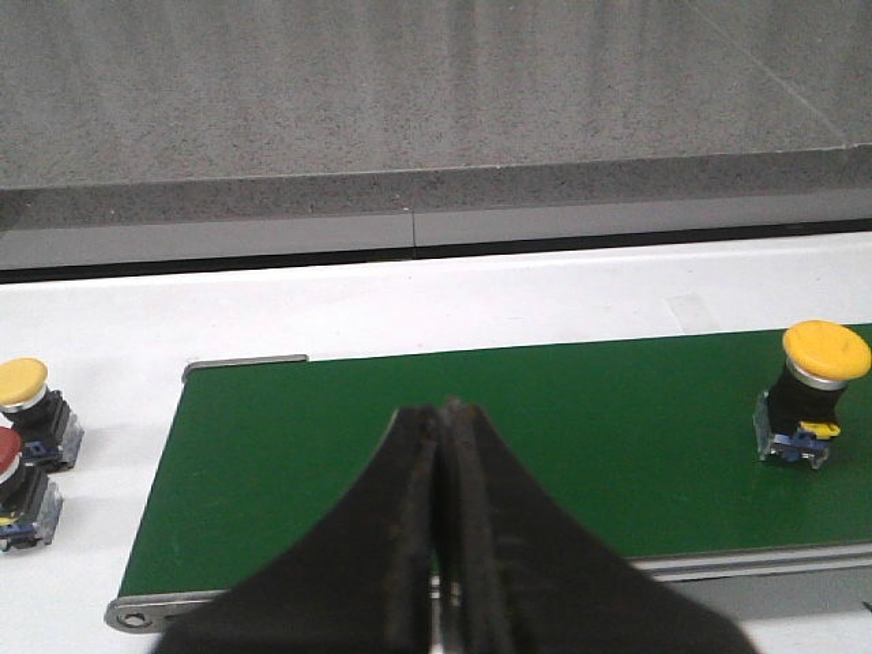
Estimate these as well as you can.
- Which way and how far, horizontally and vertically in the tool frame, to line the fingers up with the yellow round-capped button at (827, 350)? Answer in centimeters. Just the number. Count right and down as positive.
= (19.6, 6.9)
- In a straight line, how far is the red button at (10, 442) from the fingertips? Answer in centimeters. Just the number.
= 35.9
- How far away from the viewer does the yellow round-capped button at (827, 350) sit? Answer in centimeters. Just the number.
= 33.5
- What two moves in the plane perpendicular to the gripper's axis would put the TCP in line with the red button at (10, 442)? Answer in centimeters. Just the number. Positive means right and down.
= (-23.6, 13.6)
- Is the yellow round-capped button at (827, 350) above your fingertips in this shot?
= yes
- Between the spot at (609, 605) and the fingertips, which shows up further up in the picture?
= the fingertips
